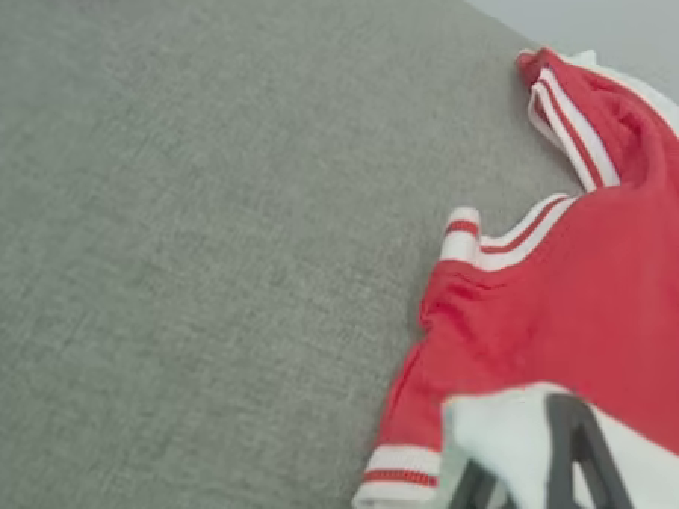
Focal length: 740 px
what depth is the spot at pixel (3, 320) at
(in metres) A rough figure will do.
0.17 metres.

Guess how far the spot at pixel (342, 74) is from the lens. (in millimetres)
282 millimetres.

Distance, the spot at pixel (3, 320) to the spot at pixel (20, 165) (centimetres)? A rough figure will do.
5 centimetres.

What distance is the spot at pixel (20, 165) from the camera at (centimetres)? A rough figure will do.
20 centimetres.

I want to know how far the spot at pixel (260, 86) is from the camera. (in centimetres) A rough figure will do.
26 centimetres.

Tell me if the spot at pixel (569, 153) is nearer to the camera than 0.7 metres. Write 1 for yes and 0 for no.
1

